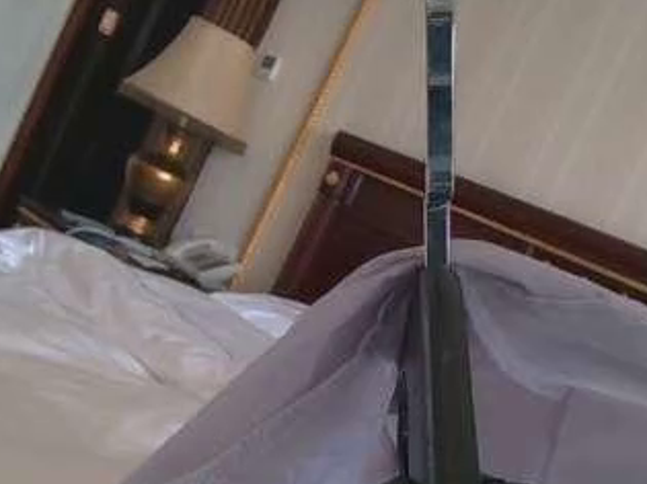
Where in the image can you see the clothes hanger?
(436, 329)

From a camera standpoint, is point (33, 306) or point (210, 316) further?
point (210, 316)

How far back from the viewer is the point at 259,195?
9.164 feet

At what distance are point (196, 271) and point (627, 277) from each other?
122.5 cm

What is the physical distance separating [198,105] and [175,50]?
0.217 meters

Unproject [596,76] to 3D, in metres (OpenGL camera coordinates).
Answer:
(0.742, 0.448, -2.181)

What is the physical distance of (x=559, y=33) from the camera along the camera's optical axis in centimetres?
228.3

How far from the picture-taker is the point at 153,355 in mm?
1301

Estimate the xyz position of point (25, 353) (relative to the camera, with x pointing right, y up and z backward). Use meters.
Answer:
(-0.392, -0.150, -1.100)

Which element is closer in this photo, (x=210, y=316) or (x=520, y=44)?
(x=210, y=316)

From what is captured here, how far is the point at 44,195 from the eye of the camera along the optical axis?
3798 millimetres

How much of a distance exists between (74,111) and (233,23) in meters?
1.072

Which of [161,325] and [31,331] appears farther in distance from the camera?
[161,325]

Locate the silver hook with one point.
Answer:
(436, 101)

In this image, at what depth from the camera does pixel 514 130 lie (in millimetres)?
2286

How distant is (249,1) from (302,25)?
28.4 cm

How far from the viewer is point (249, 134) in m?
2.894

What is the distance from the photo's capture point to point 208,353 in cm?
131.5

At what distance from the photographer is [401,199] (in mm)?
2376
